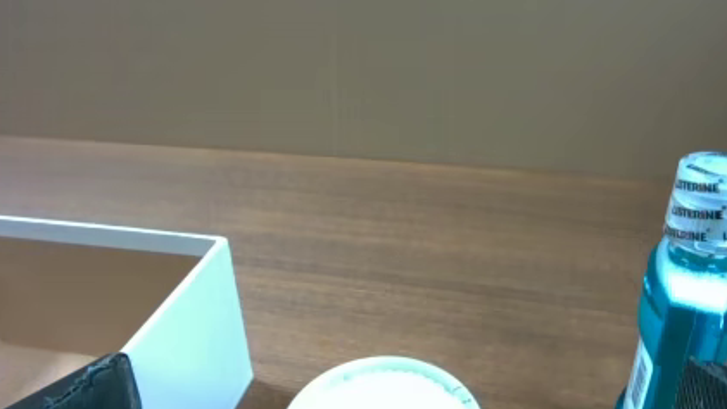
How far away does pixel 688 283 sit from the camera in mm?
194

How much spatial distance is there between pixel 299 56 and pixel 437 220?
244 mm

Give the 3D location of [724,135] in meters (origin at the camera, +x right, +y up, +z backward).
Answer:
(0.366, 0.069, -0.529)

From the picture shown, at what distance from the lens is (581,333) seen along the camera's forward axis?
374 millimetres

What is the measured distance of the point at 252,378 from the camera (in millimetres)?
362

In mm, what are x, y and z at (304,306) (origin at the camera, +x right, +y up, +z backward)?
(-41, -74, -422)

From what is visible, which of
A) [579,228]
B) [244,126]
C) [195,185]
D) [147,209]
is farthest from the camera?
[244,126]

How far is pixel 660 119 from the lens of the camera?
539 mm

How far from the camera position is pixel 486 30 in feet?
1.791

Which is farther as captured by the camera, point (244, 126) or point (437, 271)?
point (244, 126)

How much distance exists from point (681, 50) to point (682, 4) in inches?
1.74

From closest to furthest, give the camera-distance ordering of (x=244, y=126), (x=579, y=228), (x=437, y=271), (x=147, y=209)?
(x=437, y=271)
(x=579, y=228)
(x=147, y=209)
(x=244, y=126)

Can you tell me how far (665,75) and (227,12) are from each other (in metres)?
0.462

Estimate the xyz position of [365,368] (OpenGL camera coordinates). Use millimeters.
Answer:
(2, -71, -249)

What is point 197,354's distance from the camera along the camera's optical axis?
0.937 feet

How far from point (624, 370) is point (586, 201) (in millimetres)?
231

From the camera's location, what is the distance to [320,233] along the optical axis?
515 mm

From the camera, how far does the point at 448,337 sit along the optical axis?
38.3cm

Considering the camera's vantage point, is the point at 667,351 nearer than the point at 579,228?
Yes

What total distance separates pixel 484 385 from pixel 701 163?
20.3cm

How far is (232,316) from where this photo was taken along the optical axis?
320 millimetres

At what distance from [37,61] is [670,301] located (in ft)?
2.490
